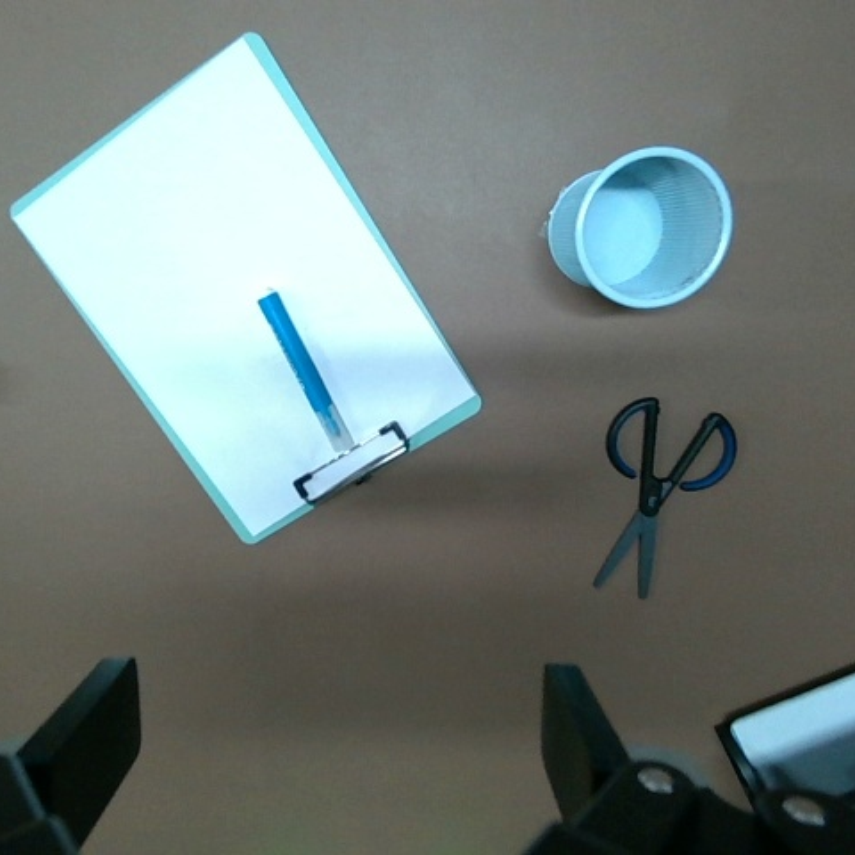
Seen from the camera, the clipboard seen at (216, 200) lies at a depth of 49.1 cm.
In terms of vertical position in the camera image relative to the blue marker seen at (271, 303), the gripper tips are further down.
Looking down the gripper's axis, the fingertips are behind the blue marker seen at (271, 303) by 34.7 cm.
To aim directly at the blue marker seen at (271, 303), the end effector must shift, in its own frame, up.
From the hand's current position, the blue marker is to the left.
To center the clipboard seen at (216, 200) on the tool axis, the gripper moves 11.2 cm to the left and 18.5 cm up.
